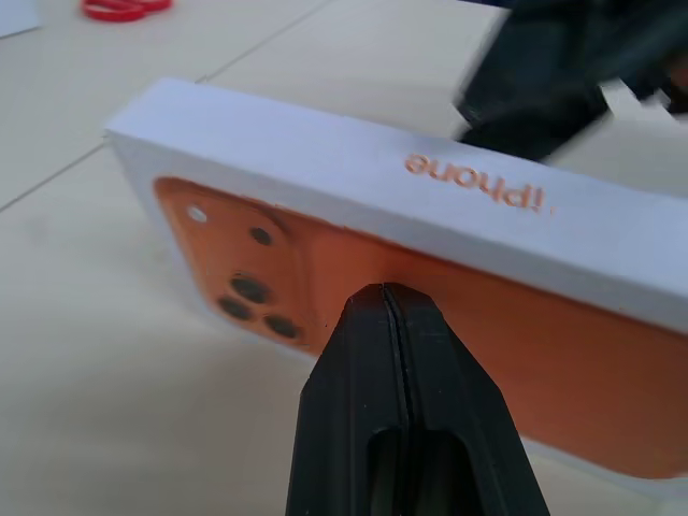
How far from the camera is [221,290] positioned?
14.4 cm

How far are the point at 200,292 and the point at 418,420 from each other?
11.3cm

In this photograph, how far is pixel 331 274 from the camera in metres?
0.111

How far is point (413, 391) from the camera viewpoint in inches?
2.40

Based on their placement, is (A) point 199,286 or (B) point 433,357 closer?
(B) point 433,357

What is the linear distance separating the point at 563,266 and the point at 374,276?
4.1cm

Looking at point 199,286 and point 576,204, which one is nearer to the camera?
point 576,204

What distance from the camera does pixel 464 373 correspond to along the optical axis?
6.7 centimetres

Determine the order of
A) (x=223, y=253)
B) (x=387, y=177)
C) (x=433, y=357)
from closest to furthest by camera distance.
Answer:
1. (x=433, y=357)
2. (x=387, y=177)
3. (x=223, y=253)

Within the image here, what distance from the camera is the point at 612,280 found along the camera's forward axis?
7.7 cm

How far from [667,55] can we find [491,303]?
2.77 inches

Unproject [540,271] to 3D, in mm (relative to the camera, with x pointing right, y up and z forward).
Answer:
(38, -2, 83)

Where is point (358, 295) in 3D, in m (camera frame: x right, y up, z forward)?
(0.003, -0.007, 0.090)

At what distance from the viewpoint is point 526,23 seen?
0.330 ft

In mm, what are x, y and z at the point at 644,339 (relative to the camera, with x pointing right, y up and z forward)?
(59, -16, 83)

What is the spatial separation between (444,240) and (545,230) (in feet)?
0.064

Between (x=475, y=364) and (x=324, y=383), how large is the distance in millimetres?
25

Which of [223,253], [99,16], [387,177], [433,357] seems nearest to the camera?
[433,357]

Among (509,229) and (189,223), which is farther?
(189,223)

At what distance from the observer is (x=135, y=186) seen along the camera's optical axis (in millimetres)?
123

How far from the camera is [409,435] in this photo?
57 mm

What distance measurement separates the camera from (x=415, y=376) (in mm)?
63

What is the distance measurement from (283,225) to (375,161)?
28 millimetres
